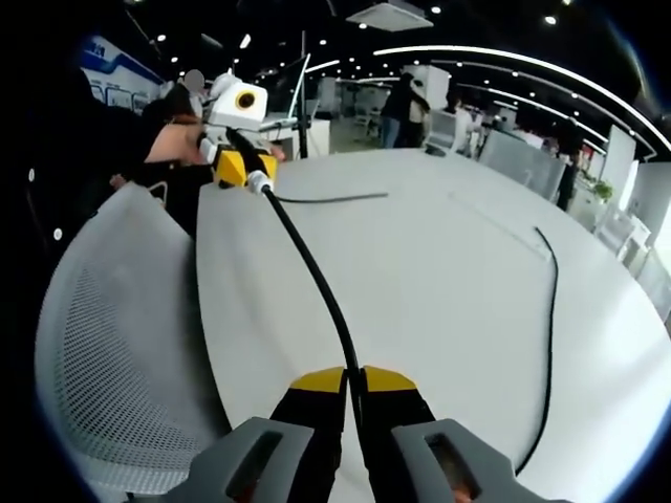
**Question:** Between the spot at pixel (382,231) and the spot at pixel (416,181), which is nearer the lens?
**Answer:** The spot at pixel (382,231).

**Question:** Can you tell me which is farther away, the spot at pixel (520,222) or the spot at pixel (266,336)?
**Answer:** The spot at pixel (520,222).

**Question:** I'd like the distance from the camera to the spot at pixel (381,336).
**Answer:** 21.8 centimetres.

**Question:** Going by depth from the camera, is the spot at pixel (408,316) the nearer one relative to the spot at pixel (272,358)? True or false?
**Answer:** False.

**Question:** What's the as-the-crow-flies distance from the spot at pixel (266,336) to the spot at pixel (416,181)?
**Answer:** 53.5 centimetres.

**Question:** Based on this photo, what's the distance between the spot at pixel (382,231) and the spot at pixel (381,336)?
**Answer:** 19.9 centimetres.

